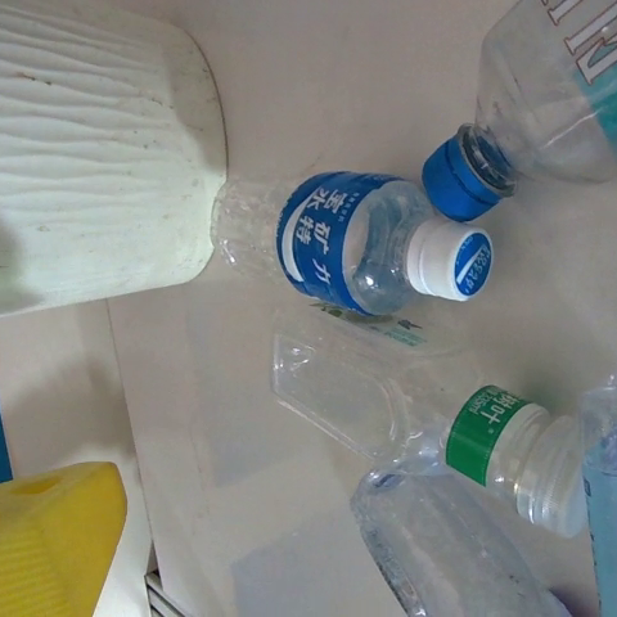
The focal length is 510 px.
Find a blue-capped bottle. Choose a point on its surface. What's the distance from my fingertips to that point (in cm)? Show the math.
Where the fingertips would meet: at (373, 489), depth ≈ 9.4 cm
Blue-capped bottle: at (361, 243), depth ≈ 20.7 cm
Forward = object depth − fingertip depth = 20.7 − 9.4 = 11.3 cm
Right of the fingertips ≈ -0.3 cm
Down from the fingertips ≈ -6.0 cm
Distance = √(forward² + right² + down²) = √(11.3² + (-0.3)² + (-6.0)²) = 12.8 cm
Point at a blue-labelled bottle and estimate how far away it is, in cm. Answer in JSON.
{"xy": [590, 82], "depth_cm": 13.4}
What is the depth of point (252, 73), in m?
0.338
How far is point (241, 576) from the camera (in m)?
0.472
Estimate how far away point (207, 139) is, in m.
0.363
